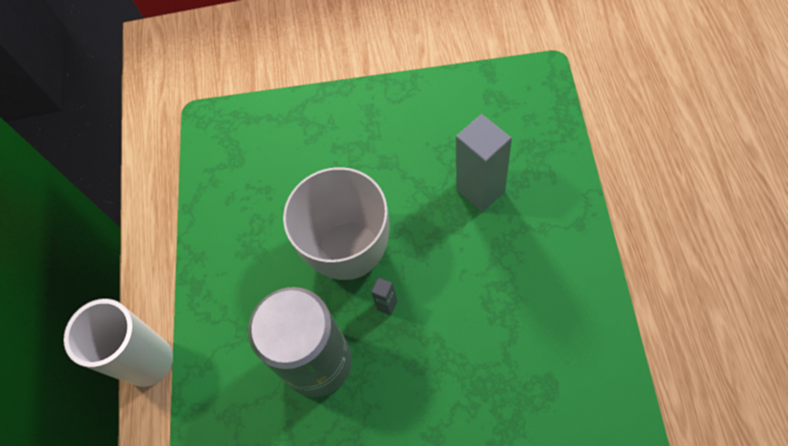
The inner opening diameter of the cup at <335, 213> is 8.9 centimetres.
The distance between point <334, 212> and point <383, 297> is 11.8 centimetres.
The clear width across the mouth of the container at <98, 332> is 5.0 centimetres.
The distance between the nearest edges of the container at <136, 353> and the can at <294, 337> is 10.4 centimetres.
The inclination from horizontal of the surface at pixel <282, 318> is 0°.
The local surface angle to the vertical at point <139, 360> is 2°.
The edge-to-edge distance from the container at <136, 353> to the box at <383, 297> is 19.9 centimetres.
